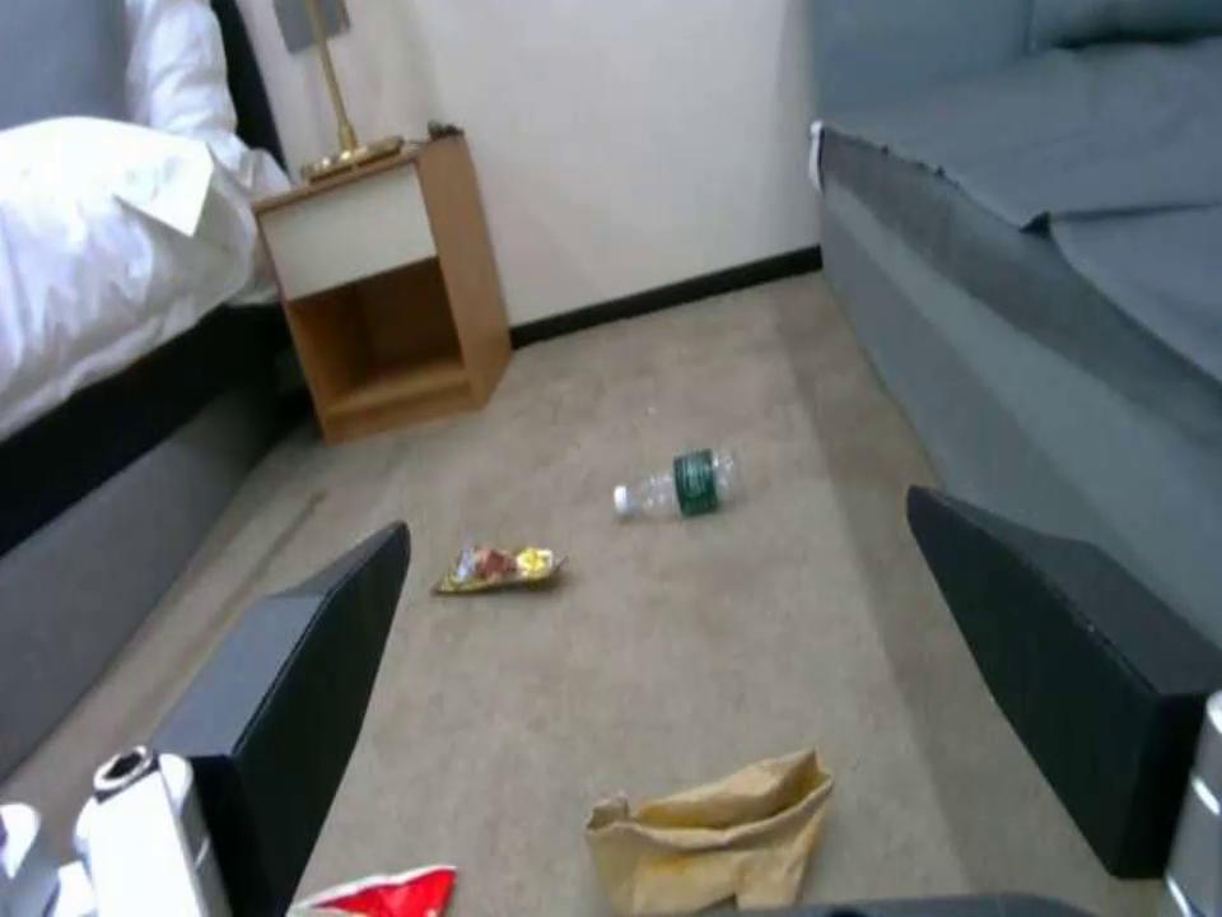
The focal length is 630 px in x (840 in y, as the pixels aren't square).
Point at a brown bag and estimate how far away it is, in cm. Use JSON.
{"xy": [712, 836], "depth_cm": 46.4}
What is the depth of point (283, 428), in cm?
166.6
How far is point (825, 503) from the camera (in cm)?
82.6
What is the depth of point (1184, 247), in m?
0.352
